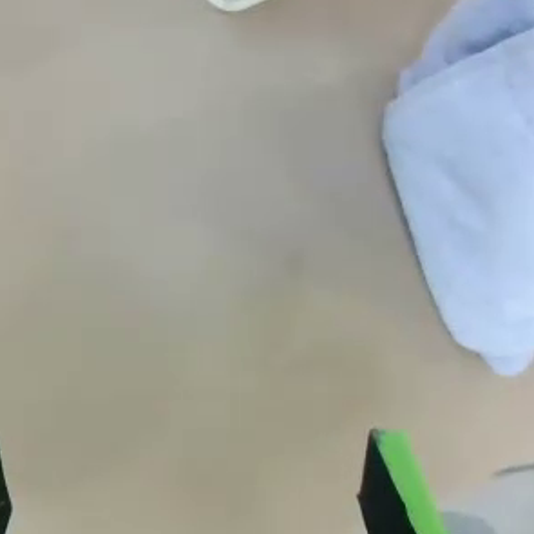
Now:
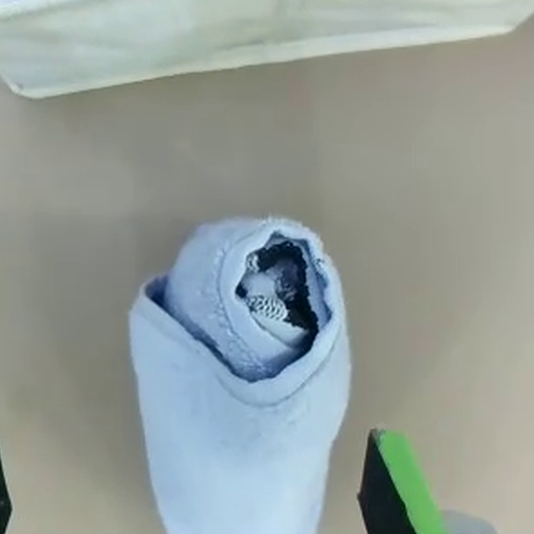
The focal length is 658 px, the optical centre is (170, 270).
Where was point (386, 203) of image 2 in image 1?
hidden
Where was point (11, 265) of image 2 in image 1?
[255, 148]
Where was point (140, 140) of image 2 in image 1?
[330, 23]
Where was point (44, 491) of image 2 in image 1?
[329, 348]
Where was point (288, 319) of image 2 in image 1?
out of view
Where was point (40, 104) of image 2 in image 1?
[242, 16]
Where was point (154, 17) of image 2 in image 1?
out of view
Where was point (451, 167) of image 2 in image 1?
out of view
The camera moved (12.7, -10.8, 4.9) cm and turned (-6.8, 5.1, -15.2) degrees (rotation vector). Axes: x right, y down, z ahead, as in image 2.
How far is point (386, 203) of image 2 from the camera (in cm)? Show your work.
Same point in image 1: hidden, so can't triangulate
Depth by eye ≈ 32.6 cm
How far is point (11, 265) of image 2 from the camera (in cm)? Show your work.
Same point in image 1: (255, 148)
Lens distortion: small
Without the rotation = (255, 148) rotated by (6.8, -5.1, 15.2) degrees = (238, 87)
Shift in x = 238 - 11 = 227 px
Pixels from centre = 238 - 170 = 68 px
Depth = (focal length * move right - pixels from centre * move ahead) / shift = (658 * 12.7 - 68 * 4.9) / 227 = (8356.6 - 333.2) / 227 = 8023.4 / 227 = 35.3 cm
